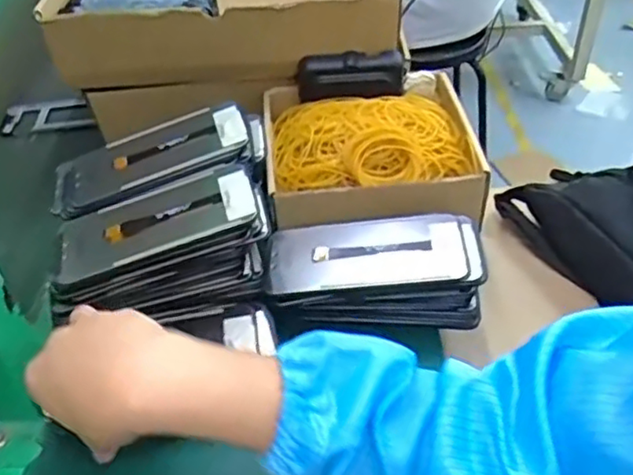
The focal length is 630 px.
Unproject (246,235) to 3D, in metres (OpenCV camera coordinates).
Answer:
(-0.054, -0.001, 0.482)

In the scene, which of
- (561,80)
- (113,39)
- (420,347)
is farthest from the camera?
(561,80)

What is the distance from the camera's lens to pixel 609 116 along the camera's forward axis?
225.6 cm

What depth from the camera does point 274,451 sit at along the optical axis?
1.124ft

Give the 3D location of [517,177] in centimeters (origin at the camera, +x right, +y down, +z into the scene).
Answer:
(61.4, -18.4, 196.5)

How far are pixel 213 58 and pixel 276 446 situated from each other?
1.436ft

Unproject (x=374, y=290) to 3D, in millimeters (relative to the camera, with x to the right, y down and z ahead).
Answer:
(45, 41, 489)

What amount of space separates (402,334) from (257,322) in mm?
124

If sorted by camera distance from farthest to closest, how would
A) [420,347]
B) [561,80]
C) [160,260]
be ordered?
[561,80]
[420,347]
[160,260]

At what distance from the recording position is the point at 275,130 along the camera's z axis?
0.653m

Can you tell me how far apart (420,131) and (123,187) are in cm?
27.0

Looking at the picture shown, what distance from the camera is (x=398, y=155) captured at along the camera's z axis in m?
0.566

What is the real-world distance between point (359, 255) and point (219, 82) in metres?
0.286

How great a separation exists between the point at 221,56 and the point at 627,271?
0.437 meters

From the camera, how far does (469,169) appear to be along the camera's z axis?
587 mm

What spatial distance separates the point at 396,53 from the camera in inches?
25.21

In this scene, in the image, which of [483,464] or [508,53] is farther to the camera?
[508,53]

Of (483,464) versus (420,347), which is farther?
(420,347)

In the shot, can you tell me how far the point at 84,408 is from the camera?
0.343m

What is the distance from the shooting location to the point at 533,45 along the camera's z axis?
93.18 inches

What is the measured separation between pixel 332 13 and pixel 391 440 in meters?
0.433

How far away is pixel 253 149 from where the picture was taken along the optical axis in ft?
1.781

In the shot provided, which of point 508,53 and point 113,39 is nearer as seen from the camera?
point 113,39
